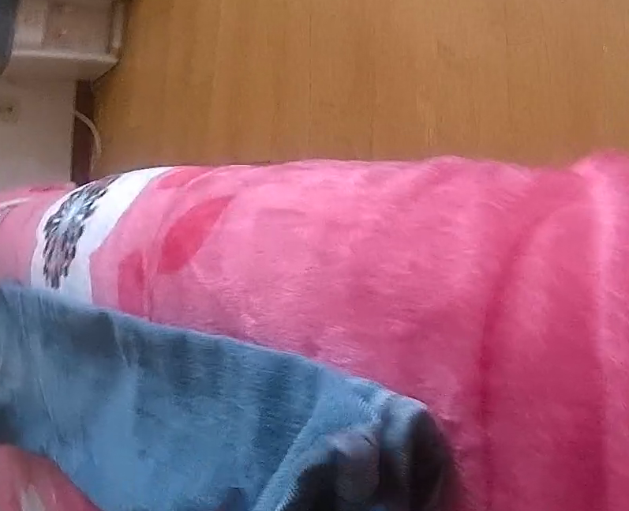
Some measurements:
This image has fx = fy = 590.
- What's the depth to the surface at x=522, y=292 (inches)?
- 5.9 inches
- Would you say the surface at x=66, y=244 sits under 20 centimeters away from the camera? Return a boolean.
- false
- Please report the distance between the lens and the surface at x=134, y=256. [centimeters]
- 33.9 centimeters
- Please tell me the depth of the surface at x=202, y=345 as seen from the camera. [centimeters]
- 24.6 centimeters
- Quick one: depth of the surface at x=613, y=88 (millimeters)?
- 605 millimeters
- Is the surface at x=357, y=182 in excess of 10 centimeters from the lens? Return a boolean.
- true
